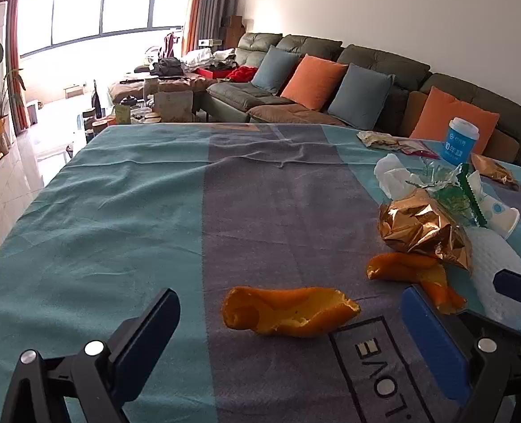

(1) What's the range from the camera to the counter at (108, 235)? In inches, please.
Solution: 7.4 inches.
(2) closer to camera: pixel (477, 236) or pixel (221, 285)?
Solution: Pixel (221, 285).
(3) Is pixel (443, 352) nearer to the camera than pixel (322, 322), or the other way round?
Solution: Pixel (443, 352).
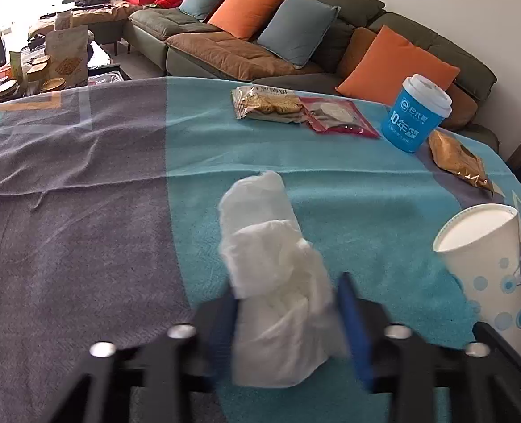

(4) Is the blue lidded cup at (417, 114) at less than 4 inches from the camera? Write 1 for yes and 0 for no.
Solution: 0
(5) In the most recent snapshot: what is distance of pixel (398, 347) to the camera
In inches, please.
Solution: 2.5 inches.
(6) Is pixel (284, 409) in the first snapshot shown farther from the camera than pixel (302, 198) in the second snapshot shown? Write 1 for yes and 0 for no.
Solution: 0
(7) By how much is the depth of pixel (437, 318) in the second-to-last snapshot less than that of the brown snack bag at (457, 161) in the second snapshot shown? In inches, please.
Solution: 7.6 inches.
